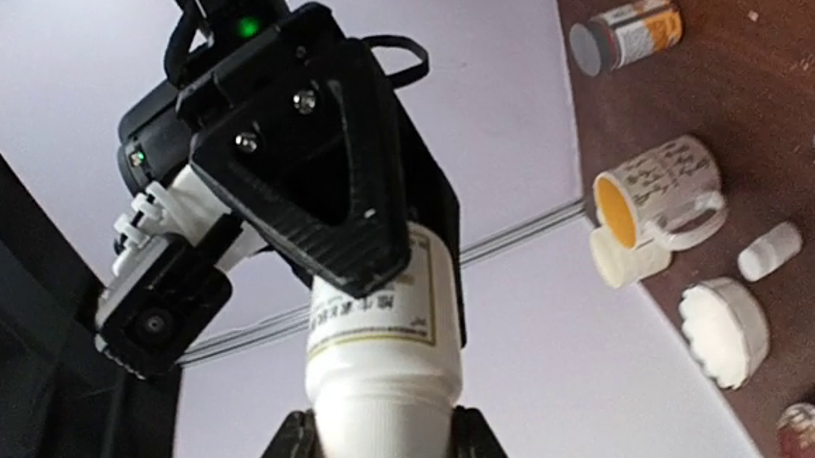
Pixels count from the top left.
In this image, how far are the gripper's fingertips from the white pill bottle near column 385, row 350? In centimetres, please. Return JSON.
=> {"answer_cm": 2.3}
